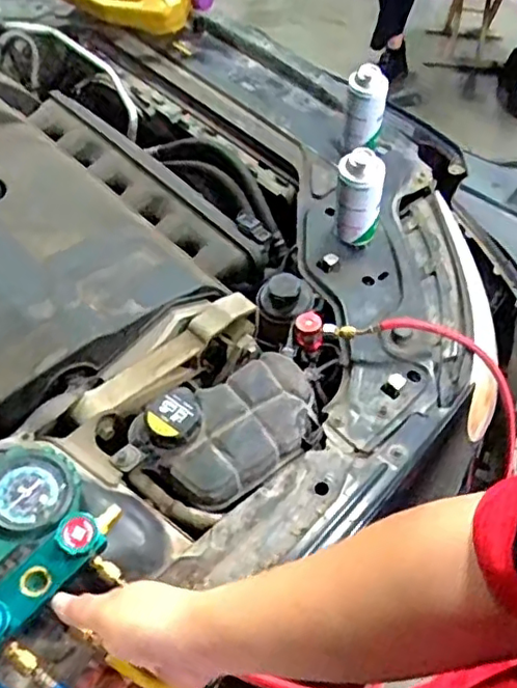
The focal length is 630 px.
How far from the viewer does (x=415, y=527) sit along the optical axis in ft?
1.247

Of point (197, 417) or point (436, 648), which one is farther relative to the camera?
point (197, 417)

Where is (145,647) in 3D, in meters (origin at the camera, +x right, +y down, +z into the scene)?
(-0.078, 0.212, 0.447)

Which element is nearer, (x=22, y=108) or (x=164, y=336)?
(x=164, y=336)

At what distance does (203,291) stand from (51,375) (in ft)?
0.669

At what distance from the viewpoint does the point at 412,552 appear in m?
0.374

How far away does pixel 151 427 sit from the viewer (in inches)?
26.51

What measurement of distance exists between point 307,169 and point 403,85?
4.282 ft

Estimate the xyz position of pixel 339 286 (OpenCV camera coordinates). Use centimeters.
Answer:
(11.7, -8.1, 88.6)

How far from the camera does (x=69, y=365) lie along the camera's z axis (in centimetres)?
73.4

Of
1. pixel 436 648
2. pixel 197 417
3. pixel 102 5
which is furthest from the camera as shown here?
pixel 102 5

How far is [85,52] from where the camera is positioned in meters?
1.267

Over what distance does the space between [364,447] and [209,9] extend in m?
1.029

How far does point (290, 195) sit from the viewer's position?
41.47 inches

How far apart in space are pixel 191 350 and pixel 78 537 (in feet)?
0.978

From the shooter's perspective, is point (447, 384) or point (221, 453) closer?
point (221, 453)

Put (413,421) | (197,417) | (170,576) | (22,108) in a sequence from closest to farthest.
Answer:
(170,576), (197,417), (413,421), (22,108)

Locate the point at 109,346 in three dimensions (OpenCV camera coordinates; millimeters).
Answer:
(-170, 3, 742)

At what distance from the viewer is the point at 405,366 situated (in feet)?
2.616

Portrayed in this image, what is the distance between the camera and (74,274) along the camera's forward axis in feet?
2.595

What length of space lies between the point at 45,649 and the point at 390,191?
78.1cm

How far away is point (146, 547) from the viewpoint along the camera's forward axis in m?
0.602

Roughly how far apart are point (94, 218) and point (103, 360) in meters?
0.236
